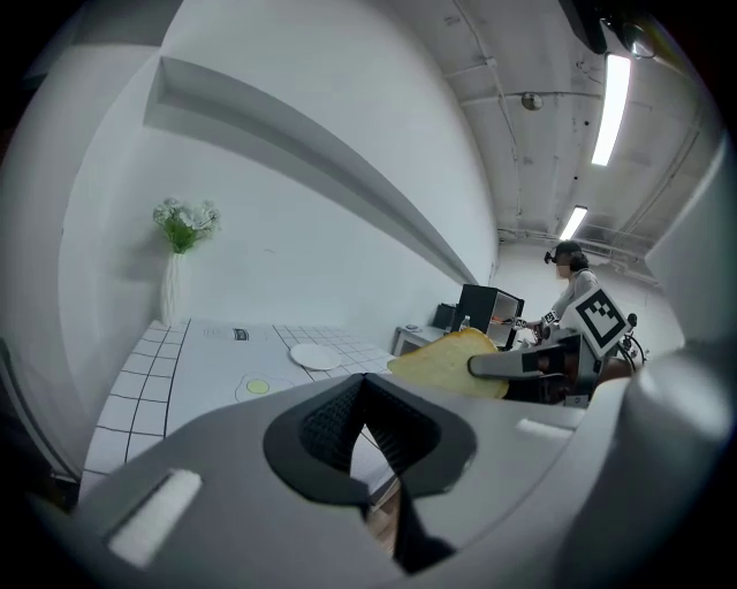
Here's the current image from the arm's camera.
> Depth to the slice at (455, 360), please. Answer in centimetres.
About 18.9 centimetres.
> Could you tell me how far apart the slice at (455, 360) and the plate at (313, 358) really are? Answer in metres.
Around 0.408 metres, point to point.
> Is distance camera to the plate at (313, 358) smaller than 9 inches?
No.
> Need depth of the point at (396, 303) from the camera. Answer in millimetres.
1193 millimetres or so.
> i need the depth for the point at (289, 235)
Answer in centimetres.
Close to 60.6 centimetres.
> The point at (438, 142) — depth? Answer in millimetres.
Close to 927 millimetres.
